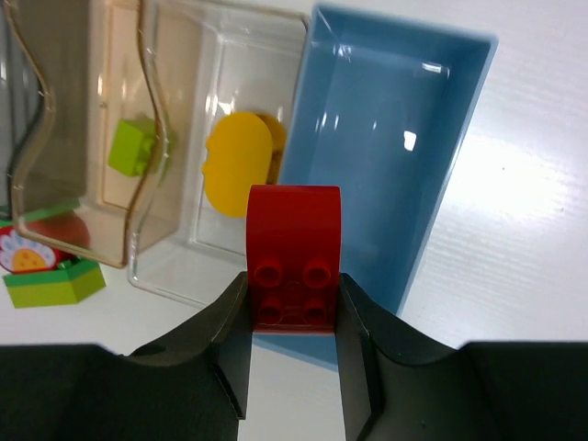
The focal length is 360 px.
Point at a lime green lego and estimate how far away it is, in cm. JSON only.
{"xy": [68, 285], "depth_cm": 27.1}
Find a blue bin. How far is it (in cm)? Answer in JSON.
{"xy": [389, 89], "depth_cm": 21.4}
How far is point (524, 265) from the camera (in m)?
0.227
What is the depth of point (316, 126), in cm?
22.2
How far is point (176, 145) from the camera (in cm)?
23.6
